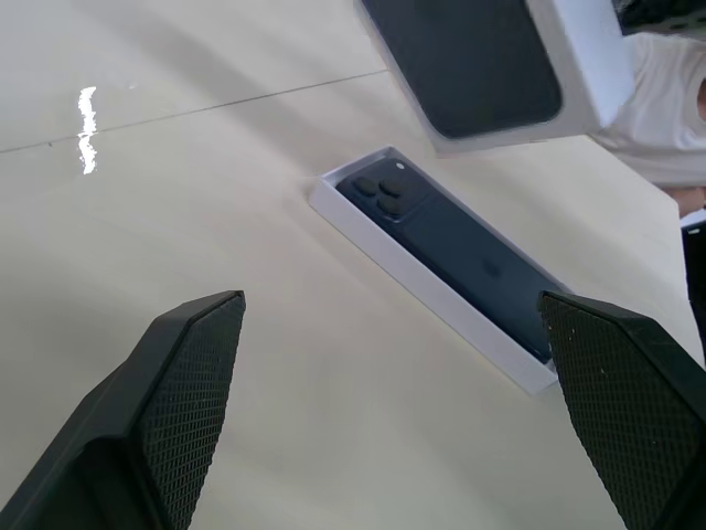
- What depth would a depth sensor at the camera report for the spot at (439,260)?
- 243 mm
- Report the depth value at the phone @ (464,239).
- 265 mm
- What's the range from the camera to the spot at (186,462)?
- 69 mm
